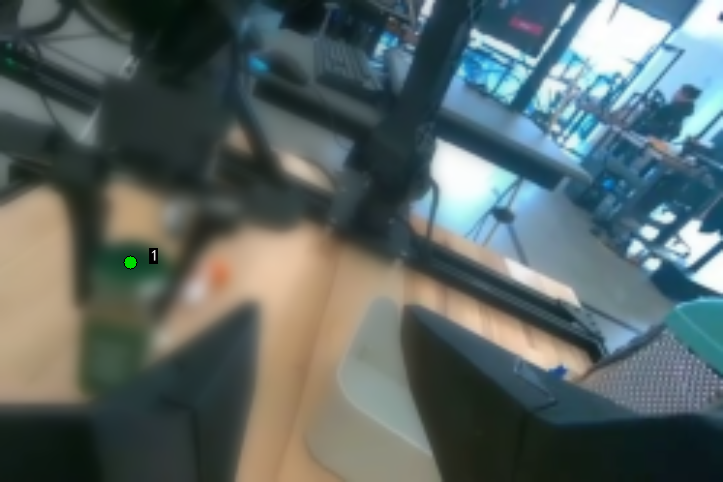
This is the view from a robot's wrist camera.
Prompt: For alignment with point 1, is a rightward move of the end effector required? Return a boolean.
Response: False

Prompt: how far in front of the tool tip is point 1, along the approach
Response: About 13.6cm

